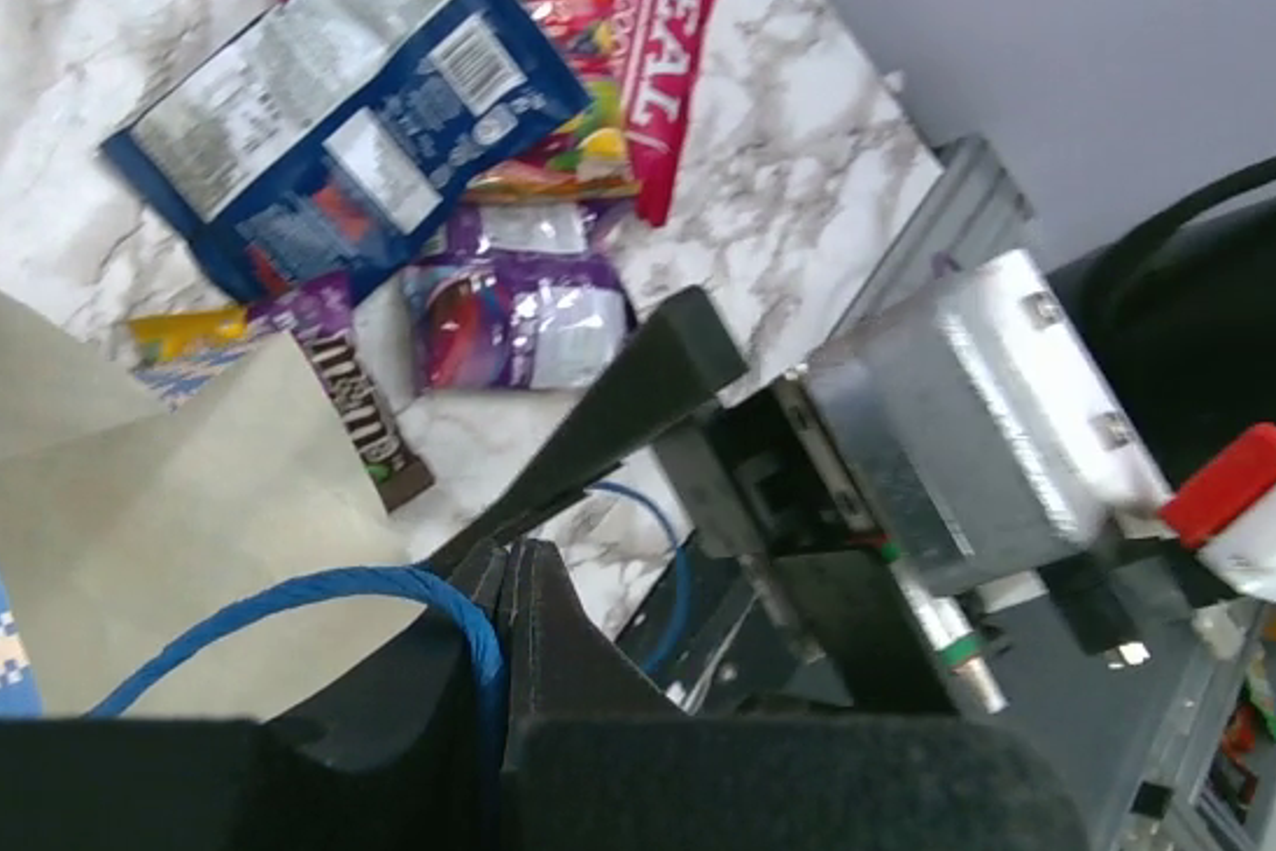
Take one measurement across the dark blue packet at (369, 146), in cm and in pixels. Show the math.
Actual span ≈ 12.3 cm
Endpoints: (258, 19), (439, 226)
Span in the image = √((439 − 258)² + (226 − 19)²) = 275 px
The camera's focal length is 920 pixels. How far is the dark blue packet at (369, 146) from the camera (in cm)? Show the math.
Distance from the camera = focal length × actual span / span in the image = 920 × 12.3 / 275 = 41.1 cm
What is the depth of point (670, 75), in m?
0.534
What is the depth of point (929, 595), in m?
0.175
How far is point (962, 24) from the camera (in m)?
0.673
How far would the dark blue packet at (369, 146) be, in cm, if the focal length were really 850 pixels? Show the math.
Distance from the camera = focal length × actual span / span in the image = 850 × 12.3 / 275 = 38.0 cm
